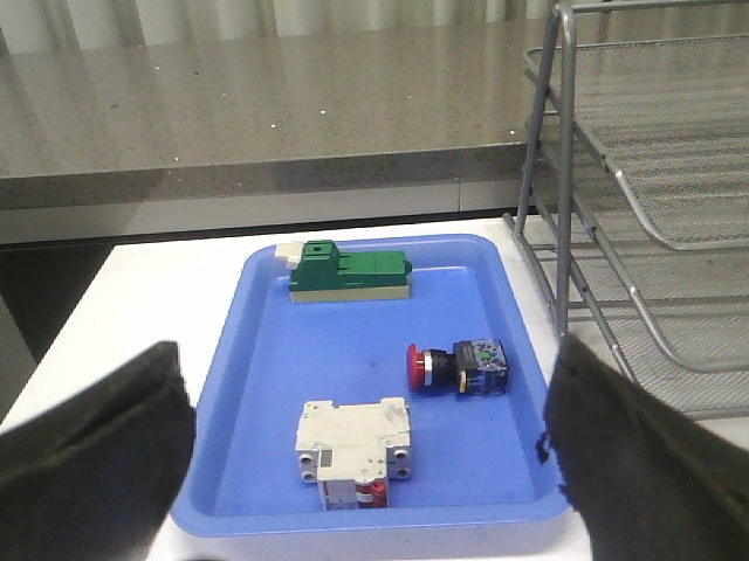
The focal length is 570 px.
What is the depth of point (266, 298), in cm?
57.6
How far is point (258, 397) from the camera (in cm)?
46.9
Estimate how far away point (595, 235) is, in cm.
41.4
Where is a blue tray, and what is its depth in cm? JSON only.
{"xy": [284, 353], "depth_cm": 51.2}
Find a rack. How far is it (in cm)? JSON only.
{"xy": [651, 192], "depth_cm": 40.2}
